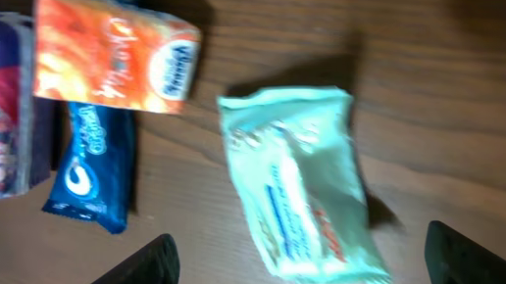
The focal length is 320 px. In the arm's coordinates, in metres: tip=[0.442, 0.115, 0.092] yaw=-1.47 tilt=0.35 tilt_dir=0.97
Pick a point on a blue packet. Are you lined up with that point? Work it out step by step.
Blue packet: at (89, 198)
Spot straight below the gripper: (333, 174)
Gap right in the picture ~ -0.164 m
Gap up in the picture ~ -0.032 m
Picture right, in the arm's axes = (cos(yaw), sin(yaw)) = (cos(-1.47), sin(-1.47)) = (0.101, -0.995)
Picture up, in the arm's axes = (-sin(yaw), cos(yaw)) = (0.995, 0.101)
Move = gap right * picture right + gap up * picture up = -0.164 * (0.101, -0.995) + (-0.032) * (0.995, 0.101) = (-0.048, 0.160) m
Goal = tip + move = (0.442, 0.115) + (-0.048, 0.160) = (0.394, 0.275) m
Length of the move = sqrt((-0.048)**2 + 0.160**2) = 0.167 m
Lined up (within 0.02 m)? 0.167 >= 0.02, so no
